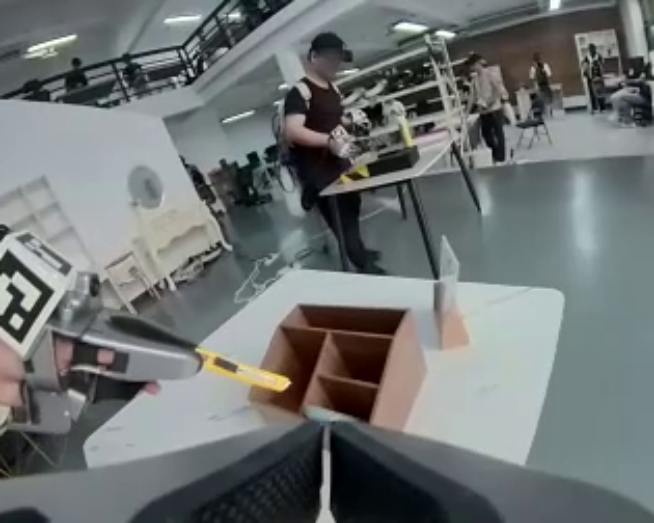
Along the viewing direction, how far away is point 486,374? Answer: 0.383 m
Can you tell how far point 383,405 is from the camera? Answer: 0.316 m
In this image, is point 75,347 over 0.3 m away from the camera? Answer: No
Which is at a greater distance from the camera, point 96,129 or point 140,455? Answer: Point 96,129
How far away does point 140,79 sit from the point where this was shot? Answer: 4.803 m
How far is point 140,455 from point 486,374? Answer: 0.593 m
